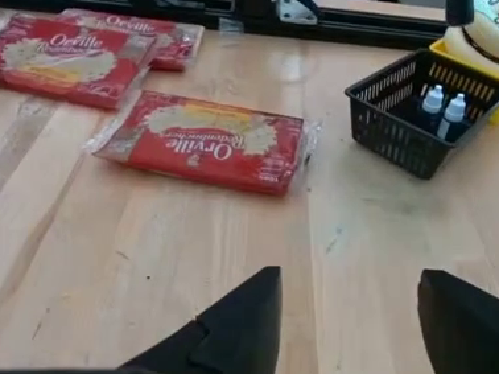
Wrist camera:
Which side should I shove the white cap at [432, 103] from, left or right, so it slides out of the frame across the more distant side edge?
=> right
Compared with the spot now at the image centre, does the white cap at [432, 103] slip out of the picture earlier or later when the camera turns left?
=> earlier
